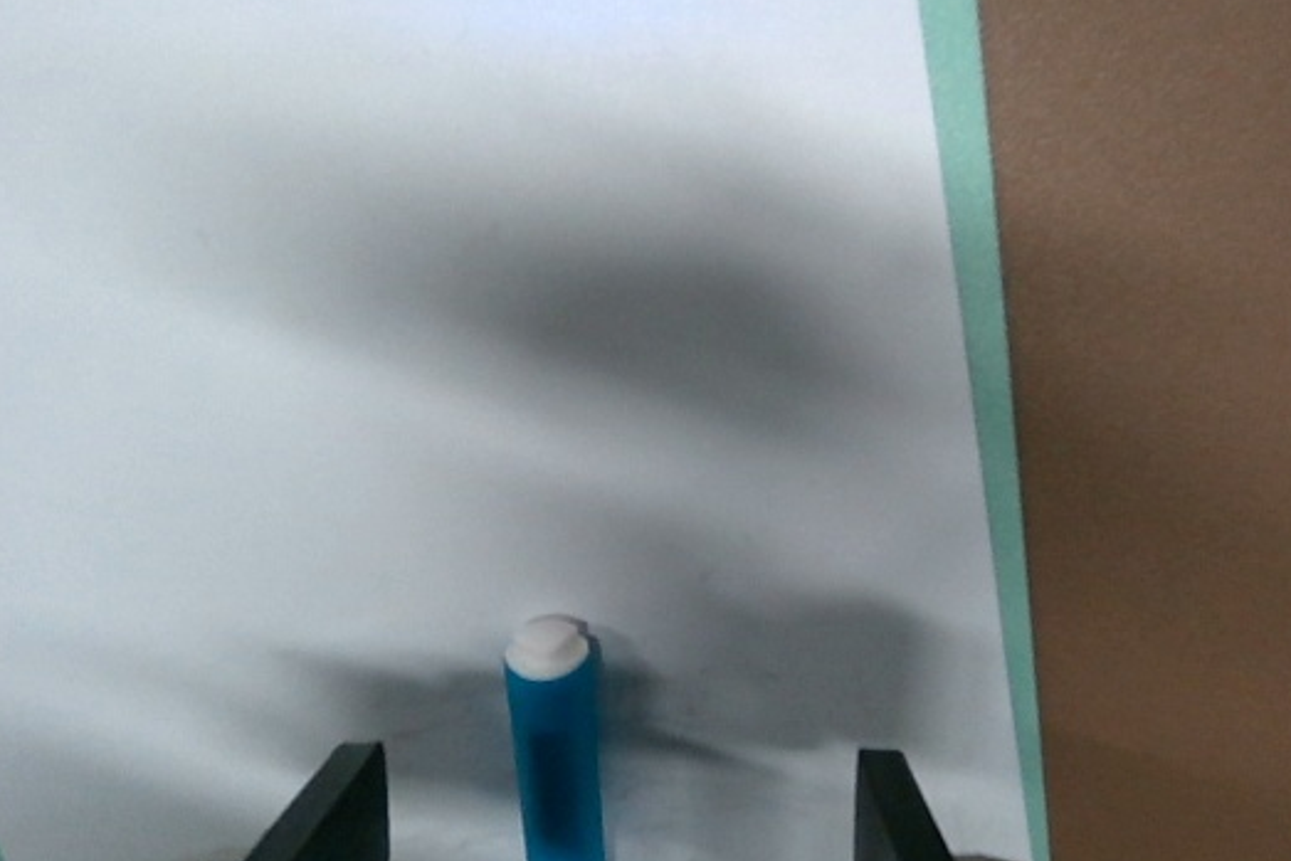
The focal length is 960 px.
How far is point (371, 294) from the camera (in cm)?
16.4
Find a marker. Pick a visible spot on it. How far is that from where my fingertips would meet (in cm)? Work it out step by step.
Where the fingertips would meet: pixel (629, 786), depth ≈ 16.4 cm
Marker: pixel (559, 830), depth ≈ 17.9 cm
Ahead = object depth - fingertip depth = 17.9 - 16.4 = 1.5 cm
Right of the fingertips ≈ -1.4 cm
Down from the fingertips ≈ 1.4 cm
Total distance = sqrt(ahead^2 + right^2 + down^2) = sqrt(1.5^2 + (-1.4)^2 + 1.4^2) = 2.5 cm
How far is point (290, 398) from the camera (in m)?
0.17
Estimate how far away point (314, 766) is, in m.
0.19
